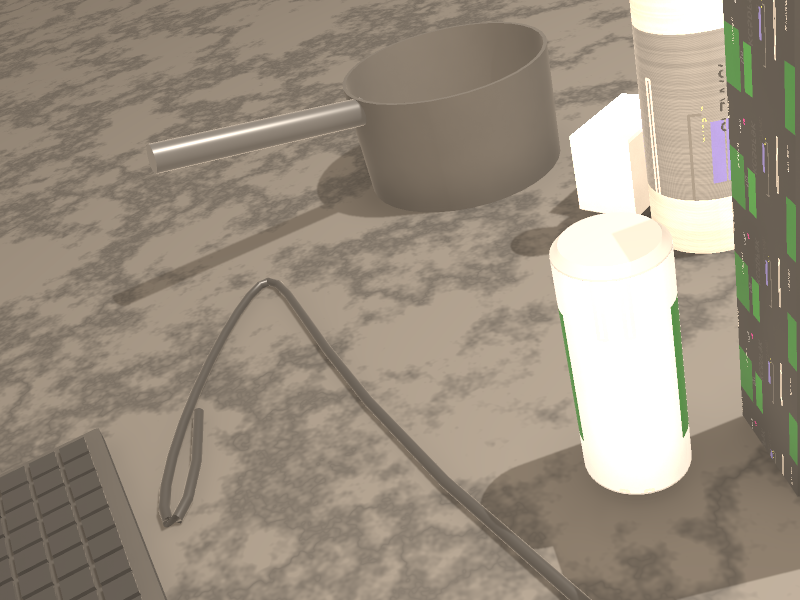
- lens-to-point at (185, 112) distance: 1114 mm
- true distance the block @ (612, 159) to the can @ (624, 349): 283 mm
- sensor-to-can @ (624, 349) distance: 409 mm
